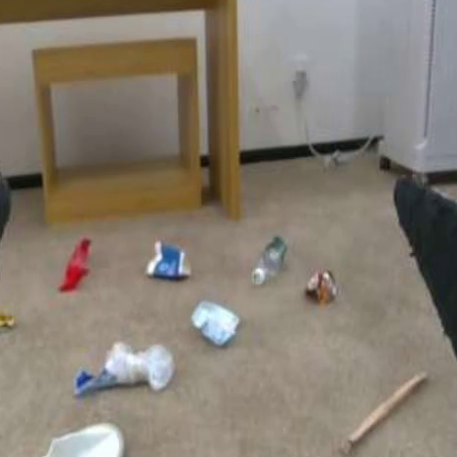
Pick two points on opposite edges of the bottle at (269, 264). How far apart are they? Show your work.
Physical size: about 14.4 cm
Endpoints: (260, 284), (282, 238)
Apparent size = sqrt((282 - 260)^2 + (284 - 238)^2) = 51 px
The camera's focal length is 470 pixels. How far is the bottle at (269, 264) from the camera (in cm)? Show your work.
Distance = focal length * physical size / apparent size = 470 * 14.4 / 51 = 132.7 cm
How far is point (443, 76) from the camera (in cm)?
172.3
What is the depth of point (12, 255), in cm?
150.2
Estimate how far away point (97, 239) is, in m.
1.569
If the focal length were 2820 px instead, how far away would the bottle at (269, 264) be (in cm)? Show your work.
Distance = focal length * physical size / apparent size = 2820 * 14.4 / 51 = 796.2 cm
